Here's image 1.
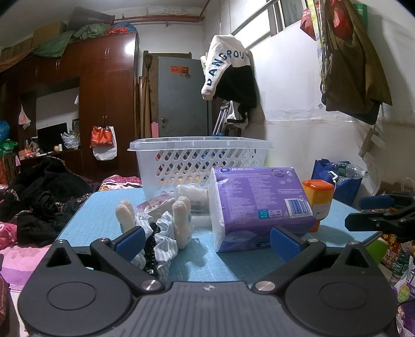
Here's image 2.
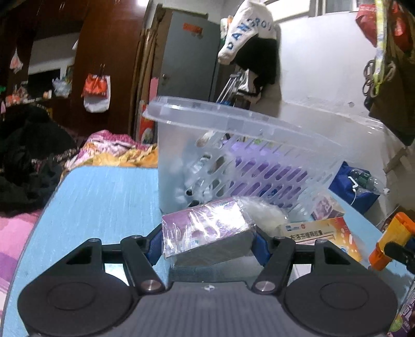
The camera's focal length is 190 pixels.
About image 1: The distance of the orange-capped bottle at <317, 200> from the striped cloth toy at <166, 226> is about 21.5 centimetres.
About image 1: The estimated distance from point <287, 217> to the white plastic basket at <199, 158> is 19.6 centimetres.
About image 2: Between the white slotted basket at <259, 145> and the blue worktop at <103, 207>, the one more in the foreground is the white slotted basket.
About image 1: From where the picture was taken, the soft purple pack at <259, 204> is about 20.9 centimetres away.
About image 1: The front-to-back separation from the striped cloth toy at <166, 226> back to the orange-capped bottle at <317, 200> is 4.2 centimetres.
